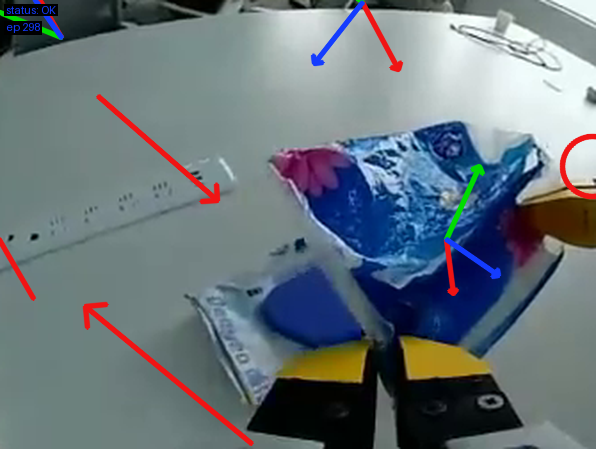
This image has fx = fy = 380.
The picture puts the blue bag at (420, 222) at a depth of 14.6 centimeters.
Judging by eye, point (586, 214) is 13.9 centimeters from the camera.
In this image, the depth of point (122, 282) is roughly 31.2 centimeters.
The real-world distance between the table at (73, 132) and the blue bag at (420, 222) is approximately 49.6 centimeters.
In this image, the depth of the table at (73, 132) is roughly 45.2 centimeters.
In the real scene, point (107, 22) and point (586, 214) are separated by 157.2 centimeters, point to point.
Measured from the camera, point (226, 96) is 54.9 centimeters away.
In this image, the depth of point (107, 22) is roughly 117.9 centimeters.
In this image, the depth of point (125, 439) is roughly 22.0 centimeters.
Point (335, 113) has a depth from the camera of 54.5 centimeters.
